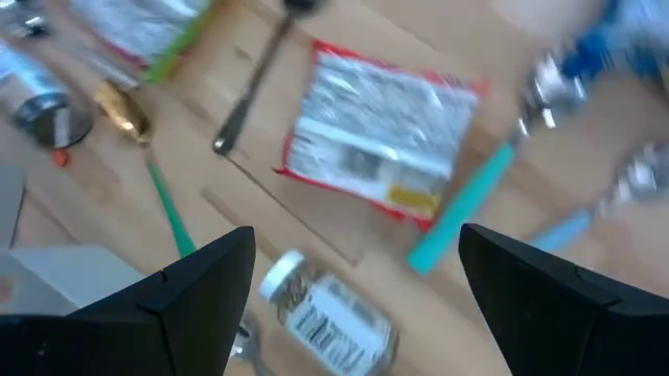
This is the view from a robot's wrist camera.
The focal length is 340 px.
tool-frame planar TCP move to the small white-lidded jar seen at (329, 308) - 1.2 centimeters left and 10.8 centimeters down
the red-edged silver packet seen at (382, 136) vertical offset from gripper line, tool frame - 0.4 centimeters up
gripper lateral delta to the red-edged silver packet seen at (382, 136) - 2.4 centimeters right
estimated depth of the red-edged silver packet seen at (382, 136) - 24.2 centimeters
